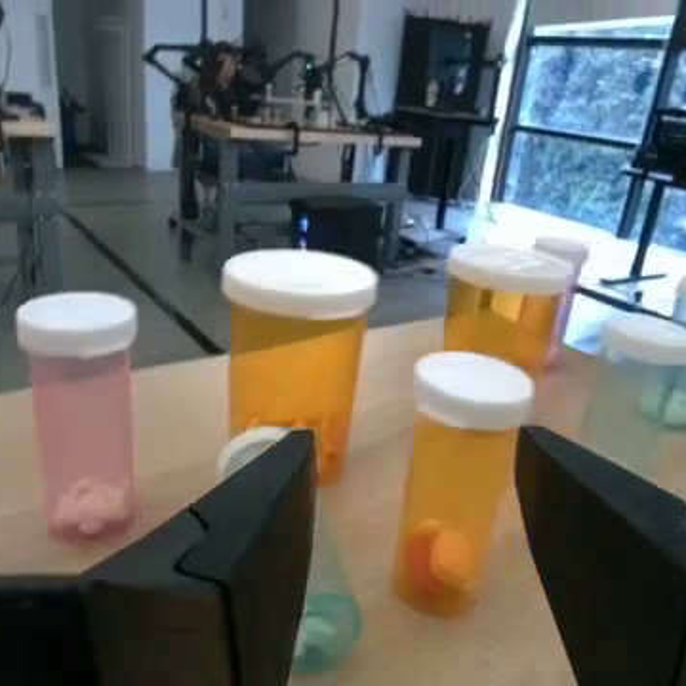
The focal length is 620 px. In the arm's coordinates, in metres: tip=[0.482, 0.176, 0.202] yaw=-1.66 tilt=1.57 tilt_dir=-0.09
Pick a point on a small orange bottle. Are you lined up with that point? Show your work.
Small orange bottle: at (458, 484)
Spot straight below the gripper: below the picture
Error right in the picture ≈ 0.016 m
Error up in the picture ≈ 0.027 m
Picture right, in the arm's axes = (cos(yaw), sin(yaw)) = (cos(-1.66), sin(-1.66)) = (-0.089, -0.996)
Picture up, in the arm's axes = (-sin(yaw), cos(yaw)) = (0.996, -0.089)
Move = error right * picture right + error up * picture up = 0.016 * (-0.089, -0.996) + 0.027 * (0.996, -0.089) = (0.025, -0.018) m
Target = tip + move = (0.482, 0.176) + (0.025, -0.018) = (0.507, 0.158) m
Distance to move = sqrt(0.025^2 + (-0.018)^2) = 0.031 m
Lined up (within 0.02 m)? 0.031 >= 0.02, so no
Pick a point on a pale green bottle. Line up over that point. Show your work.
Pale green bottle: at (324, 614)
Spot straight below the gripper: below the picture
Error right in the picture ≈ -0.010 m
Error up in the picture ≈ 0.022 m
Picture right, in the arm's axes = (cos(yaw), sin(yaw)) = (cos(-1.66), sin(-1.66)) = (-0.089, -0.996)
Picture up, in the arm's axes = (-sin(yaw), cos(yaw)) = (0.996, -0.089)
Move = error right * picture right + error up * picture up = -0.010 * (-0.089, -0.996) + 0.022 * (0.996, -0.089) = (0.023, 0.008) m
Target = tip + move = (0.482, 0.176) + (0.023, 0.008) = (0.505, 0.184) m
Distance to move = sqrt(0.023^2 + 0.008^2) = 0.024 m
Lined up to begin with (within 0.02 m)? 0.024 >= 0.02, so no
